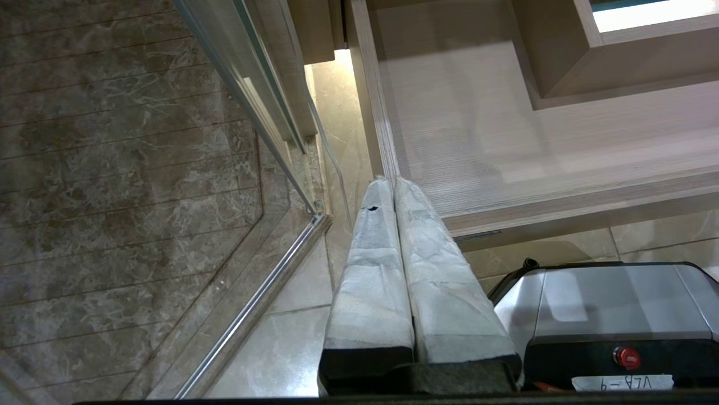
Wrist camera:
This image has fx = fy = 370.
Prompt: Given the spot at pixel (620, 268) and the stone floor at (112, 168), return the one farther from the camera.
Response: The stone floor at (112, 168).

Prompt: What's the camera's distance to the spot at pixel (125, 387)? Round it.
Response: 68 centimeters.

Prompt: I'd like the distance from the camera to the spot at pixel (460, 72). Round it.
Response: 55 centimeters.

